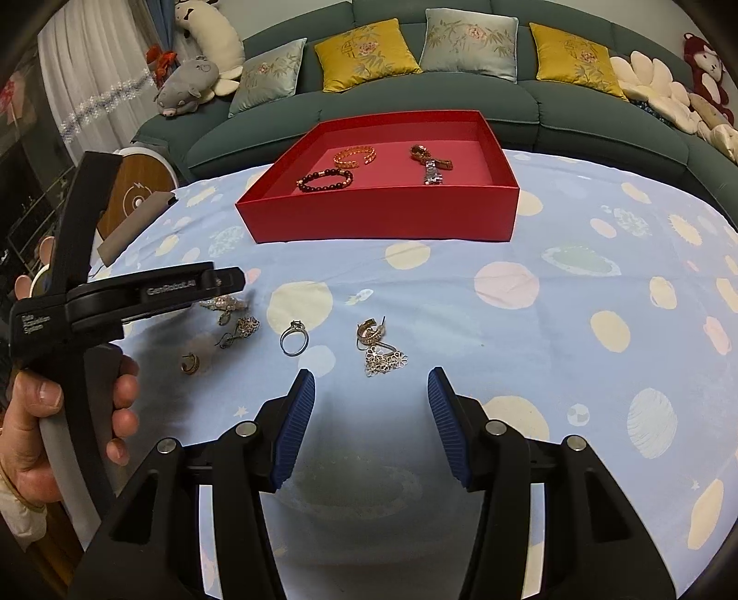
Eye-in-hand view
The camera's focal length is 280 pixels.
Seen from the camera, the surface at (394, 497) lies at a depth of 11.3 centimeters.
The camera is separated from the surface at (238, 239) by 28.5 centimeters.
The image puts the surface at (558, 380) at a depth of 13.0 centimeters.
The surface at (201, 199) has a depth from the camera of 40.6 centimeters.
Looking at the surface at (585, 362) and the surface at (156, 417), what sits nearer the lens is the surface at (585, 362).
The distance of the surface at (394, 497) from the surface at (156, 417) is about 18.3 centimeters.
